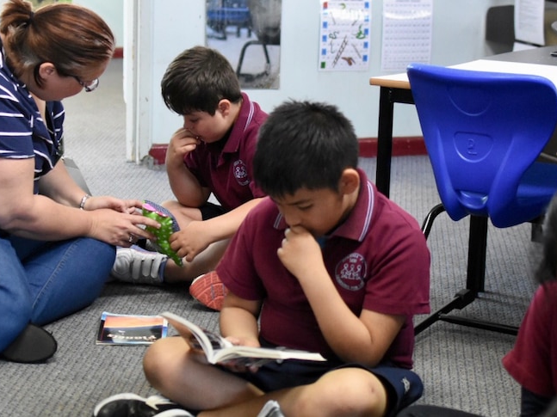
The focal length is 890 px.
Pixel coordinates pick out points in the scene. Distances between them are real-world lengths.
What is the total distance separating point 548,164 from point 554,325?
1.16 meters

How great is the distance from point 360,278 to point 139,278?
3.35ft

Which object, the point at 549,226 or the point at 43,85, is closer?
the point at 549,226

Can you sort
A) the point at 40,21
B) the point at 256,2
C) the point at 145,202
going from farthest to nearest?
the point at 256,2
the point at 145,202
the point at 40,21

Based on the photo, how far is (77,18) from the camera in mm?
1927

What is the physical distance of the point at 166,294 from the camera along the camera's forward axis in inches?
92.6

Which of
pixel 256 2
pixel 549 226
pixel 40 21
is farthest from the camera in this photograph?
pixel 256 2

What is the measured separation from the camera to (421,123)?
6.84 feet

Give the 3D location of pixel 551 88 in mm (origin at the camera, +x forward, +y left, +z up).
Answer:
(1812, -553, 244)

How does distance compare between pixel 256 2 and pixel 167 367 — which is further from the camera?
pixel 256 2

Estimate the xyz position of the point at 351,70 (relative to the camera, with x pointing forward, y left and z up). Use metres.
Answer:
(3.86, -0.32, 0.60)

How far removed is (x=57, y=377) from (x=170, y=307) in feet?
1.50

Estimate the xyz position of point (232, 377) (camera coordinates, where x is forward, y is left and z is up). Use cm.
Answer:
(155, 8, -30)

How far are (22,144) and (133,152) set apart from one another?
72.5 inches

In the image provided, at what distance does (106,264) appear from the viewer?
7.16ft

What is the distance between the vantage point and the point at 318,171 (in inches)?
54.8

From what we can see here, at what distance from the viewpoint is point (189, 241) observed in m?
2.16

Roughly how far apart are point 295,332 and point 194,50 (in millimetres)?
879

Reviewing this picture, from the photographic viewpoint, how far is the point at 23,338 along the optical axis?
1.93 metres

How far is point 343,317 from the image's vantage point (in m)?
1.41

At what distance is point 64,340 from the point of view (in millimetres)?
2034

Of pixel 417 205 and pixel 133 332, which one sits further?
pixel 417 205

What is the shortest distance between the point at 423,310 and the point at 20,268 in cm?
98
